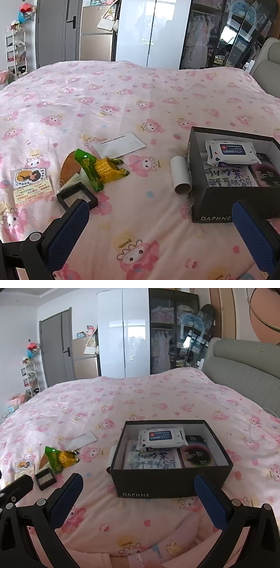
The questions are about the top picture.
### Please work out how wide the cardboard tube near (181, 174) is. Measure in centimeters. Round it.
5 cm

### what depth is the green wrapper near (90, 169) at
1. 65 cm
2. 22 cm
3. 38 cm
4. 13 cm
3

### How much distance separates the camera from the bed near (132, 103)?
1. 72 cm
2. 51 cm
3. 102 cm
1

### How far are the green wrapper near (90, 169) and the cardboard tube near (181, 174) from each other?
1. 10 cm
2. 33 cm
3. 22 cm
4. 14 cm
3

